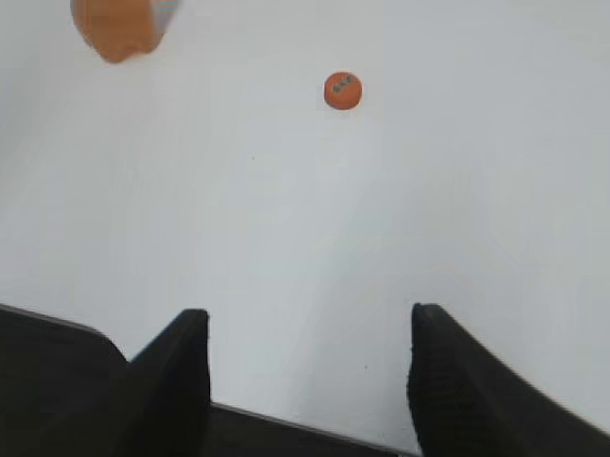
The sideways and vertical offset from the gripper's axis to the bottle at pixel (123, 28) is 13.5 cm to the left and 5.1 cm up.
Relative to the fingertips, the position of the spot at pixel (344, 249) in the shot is higher.
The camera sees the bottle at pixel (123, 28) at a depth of 39.7 cm.
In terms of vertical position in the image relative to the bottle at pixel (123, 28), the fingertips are further down.
